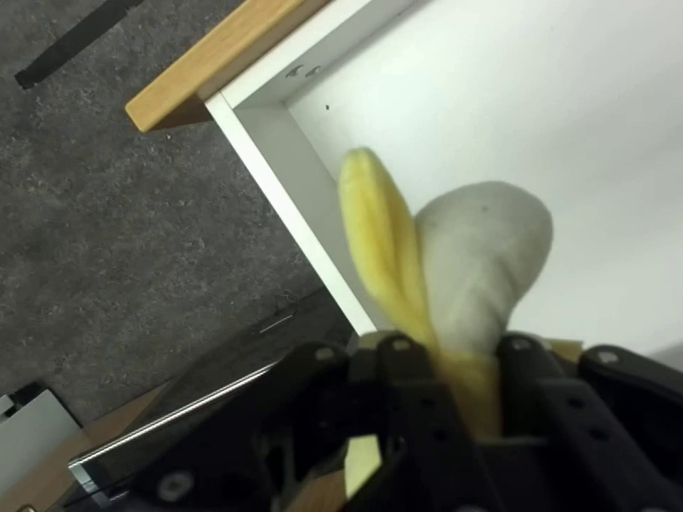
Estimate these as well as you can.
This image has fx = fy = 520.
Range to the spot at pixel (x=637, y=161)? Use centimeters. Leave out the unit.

35.9

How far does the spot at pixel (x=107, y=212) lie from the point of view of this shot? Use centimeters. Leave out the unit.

131.2

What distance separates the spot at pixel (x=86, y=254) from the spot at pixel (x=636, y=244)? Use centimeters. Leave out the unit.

132.9

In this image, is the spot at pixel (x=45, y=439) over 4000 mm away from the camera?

no

